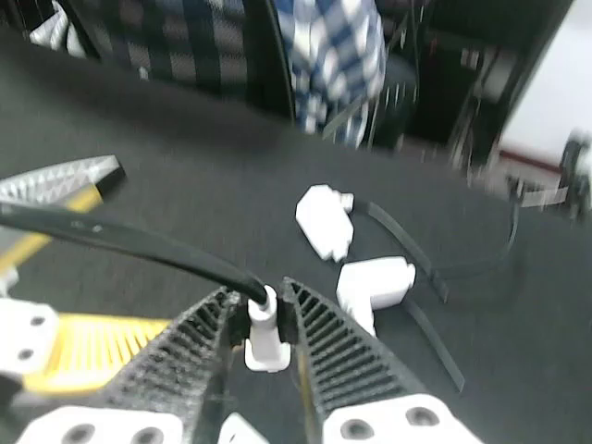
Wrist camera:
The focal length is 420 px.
From the camera, how far is the point at (487, 315)?
A: 179 mm
B: 306 mm
Answer: B
Estimate the distance that separates the point at (579, 149) and the point at (85, 253).
A: 5676 mm
B: 1255 mm
C: 2669 mm
D: 590 mm
Answer: B
I'm trying to figure out if the white two-prong plug at (264, 345) or the point at (579, 149) is closer to the camera. Which?
A: the white two-prong plug at (264, 345)
B: the point at (579, 149)
Answer: A
